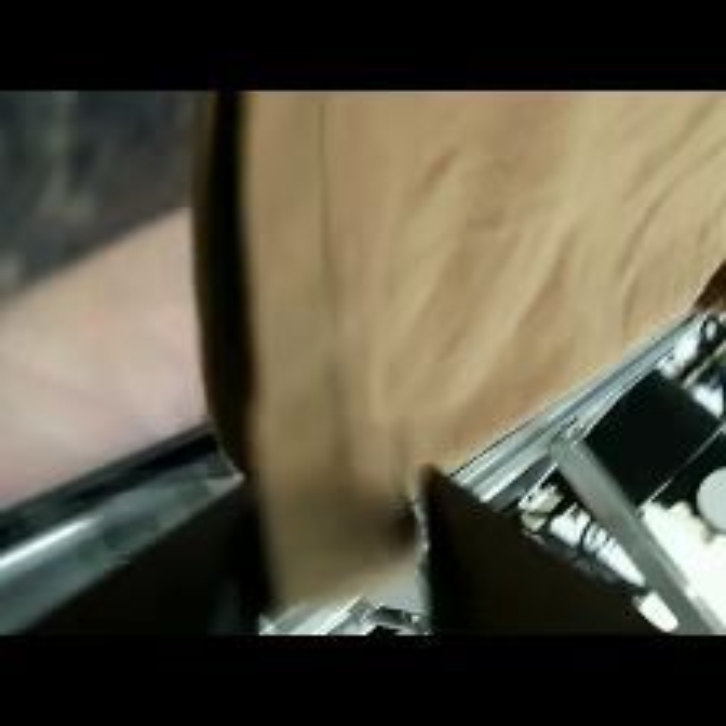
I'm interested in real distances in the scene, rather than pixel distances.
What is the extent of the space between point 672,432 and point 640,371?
0.206ft

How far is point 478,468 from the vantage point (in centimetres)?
43.0

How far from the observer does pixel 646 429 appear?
612 millimetres

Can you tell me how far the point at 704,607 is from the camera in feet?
1.389

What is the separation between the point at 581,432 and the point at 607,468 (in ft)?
0.485

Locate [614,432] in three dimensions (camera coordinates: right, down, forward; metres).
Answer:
(0.222, 0.046, 0.627)

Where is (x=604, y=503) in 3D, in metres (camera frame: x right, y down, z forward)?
(0.159, 0.077, 0.467)

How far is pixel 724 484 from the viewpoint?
600 mm

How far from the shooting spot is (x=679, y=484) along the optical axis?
24.14 inches

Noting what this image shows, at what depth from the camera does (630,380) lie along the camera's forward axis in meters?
0.564

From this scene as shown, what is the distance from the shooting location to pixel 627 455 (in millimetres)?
623

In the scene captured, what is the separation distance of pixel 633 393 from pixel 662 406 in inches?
0.97

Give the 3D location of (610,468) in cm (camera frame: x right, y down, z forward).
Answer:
(22.2, 7.6, 63.5)

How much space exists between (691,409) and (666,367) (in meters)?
0.043

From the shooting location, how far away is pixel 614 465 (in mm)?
633

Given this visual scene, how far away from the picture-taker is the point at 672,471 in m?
0.602
